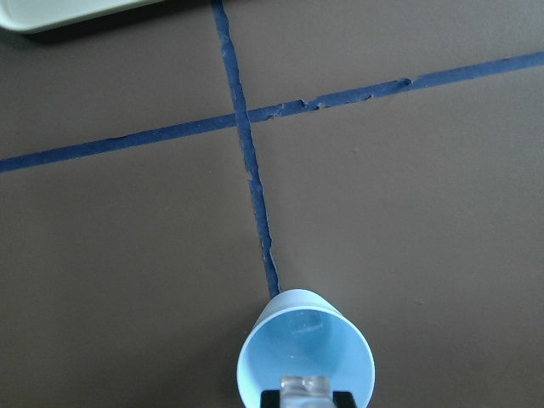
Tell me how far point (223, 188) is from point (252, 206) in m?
0.03

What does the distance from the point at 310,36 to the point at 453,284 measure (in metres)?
0.22

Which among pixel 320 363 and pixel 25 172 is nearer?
pixel 320 363

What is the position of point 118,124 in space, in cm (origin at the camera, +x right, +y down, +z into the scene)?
(-11.8, -6.0, 30.1)

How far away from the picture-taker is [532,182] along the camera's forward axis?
0.30 meters

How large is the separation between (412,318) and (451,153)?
0.13 m

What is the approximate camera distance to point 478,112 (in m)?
0.29

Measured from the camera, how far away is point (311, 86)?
297 millimetres

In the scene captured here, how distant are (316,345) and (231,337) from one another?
66 mm

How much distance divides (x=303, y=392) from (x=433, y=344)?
19.0cm

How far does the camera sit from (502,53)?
294 millimetres

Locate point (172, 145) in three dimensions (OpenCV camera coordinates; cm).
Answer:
(-7.7, -4.4, 30.1)

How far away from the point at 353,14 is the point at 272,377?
10.60 inches

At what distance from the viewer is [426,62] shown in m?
0.29

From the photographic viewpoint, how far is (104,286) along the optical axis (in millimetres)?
305

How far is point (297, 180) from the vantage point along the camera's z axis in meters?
0.30

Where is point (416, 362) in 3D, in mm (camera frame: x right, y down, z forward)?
(110, 123, 302)

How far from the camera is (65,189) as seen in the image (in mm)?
304

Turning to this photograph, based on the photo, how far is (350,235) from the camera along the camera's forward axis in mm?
300

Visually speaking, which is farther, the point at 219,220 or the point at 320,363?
the point at 219,220

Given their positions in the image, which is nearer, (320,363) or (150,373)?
(320,363)
